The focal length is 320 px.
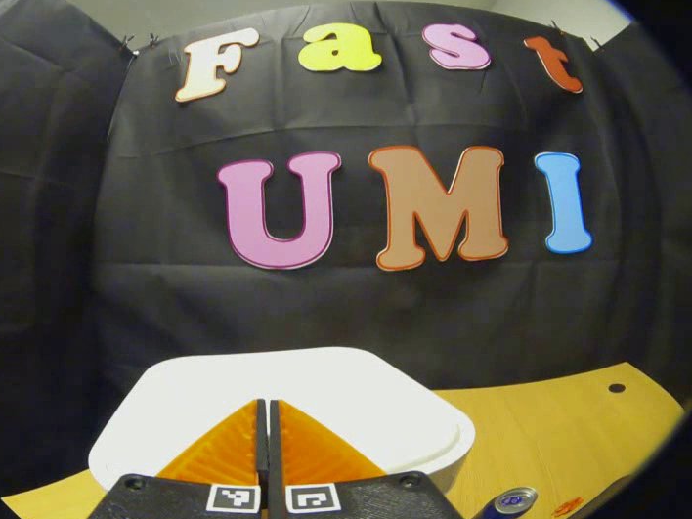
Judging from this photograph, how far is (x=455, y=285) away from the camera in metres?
0.685

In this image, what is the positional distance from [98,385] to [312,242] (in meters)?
0.796

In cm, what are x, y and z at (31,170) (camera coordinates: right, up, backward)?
(-65.6, 22.7, -37.6)

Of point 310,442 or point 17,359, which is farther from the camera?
point 17,359

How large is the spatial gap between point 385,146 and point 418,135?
0.284 ft

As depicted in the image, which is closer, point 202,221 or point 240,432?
point 240,432

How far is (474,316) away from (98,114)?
1.203 meters

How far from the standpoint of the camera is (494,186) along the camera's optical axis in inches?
25.45

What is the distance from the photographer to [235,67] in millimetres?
680

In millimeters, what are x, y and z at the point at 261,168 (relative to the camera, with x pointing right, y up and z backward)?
(-191, 244, -676)

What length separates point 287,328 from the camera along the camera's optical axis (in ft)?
2.358

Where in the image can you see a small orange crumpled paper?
[567, 508]

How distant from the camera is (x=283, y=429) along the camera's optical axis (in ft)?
0.372

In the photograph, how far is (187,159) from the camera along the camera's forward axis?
2.263ft

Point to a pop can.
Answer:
[510,499]

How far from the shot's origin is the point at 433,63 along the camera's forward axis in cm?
63.4

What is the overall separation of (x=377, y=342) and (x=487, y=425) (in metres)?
0.345

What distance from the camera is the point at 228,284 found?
711 mm

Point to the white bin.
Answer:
[328,389]

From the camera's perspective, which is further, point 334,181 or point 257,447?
point 334,181
